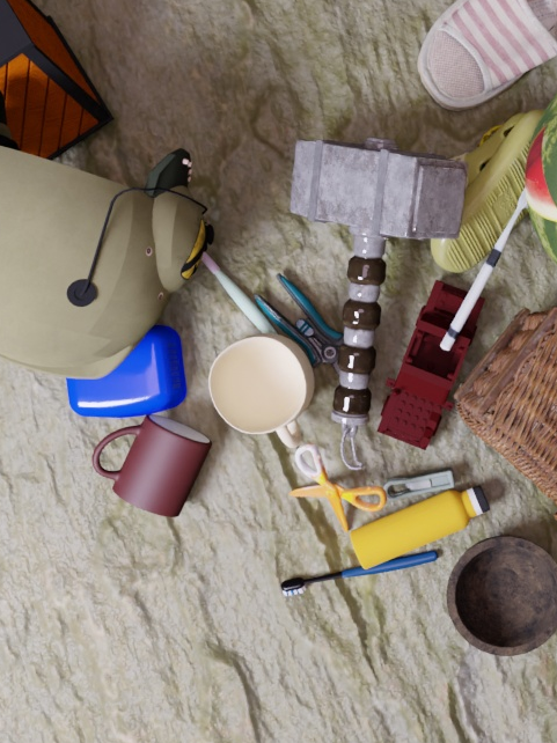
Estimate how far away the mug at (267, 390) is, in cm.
107.0
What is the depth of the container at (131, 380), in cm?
109.1
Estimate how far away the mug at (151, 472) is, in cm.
107.8
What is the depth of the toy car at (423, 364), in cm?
108.7
